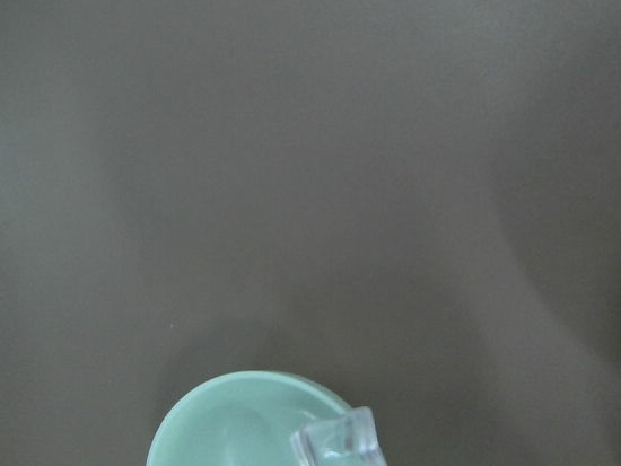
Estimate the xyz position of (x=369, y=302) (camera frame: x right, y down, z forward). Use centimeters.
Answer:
(3.4, 4.0, 30.2)

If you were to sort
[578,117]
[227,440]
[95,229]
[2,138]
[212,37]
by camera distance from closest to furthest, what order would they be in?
[578,117] < [227,440] < [212,37] < [95,229] < [2,138]

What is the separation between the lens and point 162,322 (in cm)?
34.1

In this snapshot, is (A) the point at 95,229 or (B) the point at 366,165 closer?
(B) the point at 366,165

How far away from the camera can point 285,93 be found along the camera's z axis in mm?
321

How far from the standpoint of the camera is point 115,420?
34.8cm

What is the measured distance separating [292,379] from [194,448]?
8.2cm

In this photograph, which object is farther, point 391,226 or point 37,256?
point 37,256

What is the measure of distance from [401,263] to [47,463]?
0.282m

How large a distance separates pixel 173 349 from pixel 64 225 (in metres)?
0.119

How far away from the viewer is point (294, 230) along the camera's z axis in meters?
0.317

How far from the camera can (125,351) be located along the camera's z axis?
348mm

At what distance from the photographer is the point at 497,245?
0.929ft

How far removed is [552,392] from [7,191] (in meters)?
0.382

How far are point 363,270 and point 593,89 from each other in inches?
6.12

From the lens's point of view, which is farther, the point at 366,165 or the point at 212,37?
the point at 212,37

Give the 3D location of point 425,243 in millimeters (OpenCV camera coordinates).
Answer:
(65, 6, 295)

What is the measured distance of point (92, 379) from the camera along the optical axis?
35.5 cm

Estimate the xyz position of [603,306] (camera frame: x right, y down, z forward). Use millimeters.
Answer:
(150, 37, 267)

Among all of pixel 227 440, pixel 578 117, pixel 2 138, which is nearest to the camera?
pixel 578 117

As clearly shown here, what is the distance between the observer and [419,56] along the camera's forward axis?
0.299 meters

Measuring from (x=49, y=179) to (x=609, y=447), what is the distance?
0.382 m

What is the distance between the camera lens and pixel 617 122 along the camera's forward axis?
0.268 m
